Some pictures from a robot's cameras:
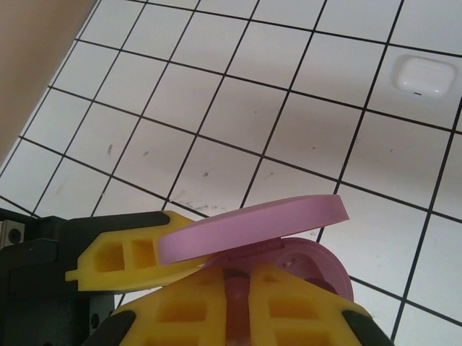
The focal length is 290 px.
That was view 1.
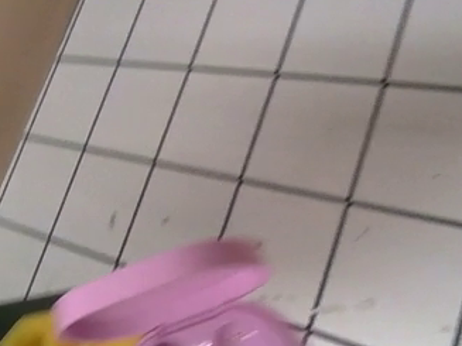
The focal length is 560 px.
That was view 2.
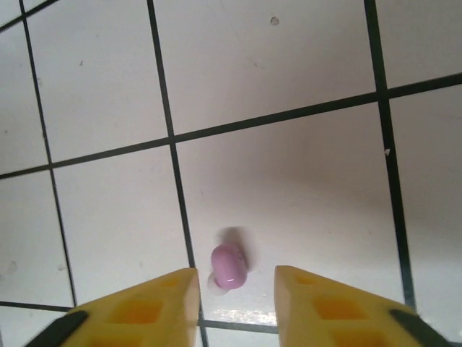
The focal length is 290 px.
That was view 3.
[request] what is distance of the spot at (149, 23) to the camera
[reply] In camera coordinates, the spot at (149, 23) has a depth of 15.0 cm.
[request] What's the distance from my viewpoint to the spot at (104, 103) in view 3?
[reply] The camera is separated from the spot at (104, 103) in view 3 by 16.7 cm.
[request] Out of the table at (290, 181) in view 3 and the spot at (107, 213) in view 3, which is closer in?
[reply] Out of the table at (290, 181) in view 3 and the spot at (107, 213) in view 3, closest to the camera is the table at (290, 181) in view 3.
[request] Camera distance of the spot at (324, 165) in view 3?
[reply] The picture puts the spot at (324, 165) in view 3 at a depth of 12.2 cm.
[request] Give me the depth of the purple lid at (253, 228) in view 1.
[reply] Looking through the camera, the purple lid at (253, 228) in view 1 is about 7.2 cm away.
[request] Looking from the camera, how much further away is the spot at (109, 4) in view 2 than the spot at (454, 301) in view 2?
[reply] Relative to the camera, the spot at (109, 4) in view 2 is deeper than the spot at (454, 301) in view 2 by 29.6 cm.
